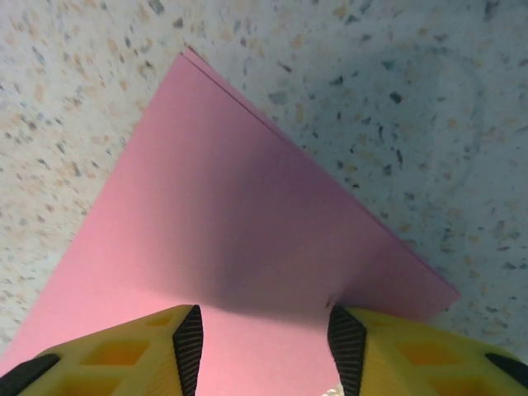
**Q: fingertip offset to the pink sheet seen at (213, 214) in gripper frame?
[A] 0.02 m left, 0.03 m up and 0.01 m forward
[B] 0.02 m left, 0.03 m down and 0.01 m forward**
[A] 0.02 m left, 0.03 m up and 0.01 m forward

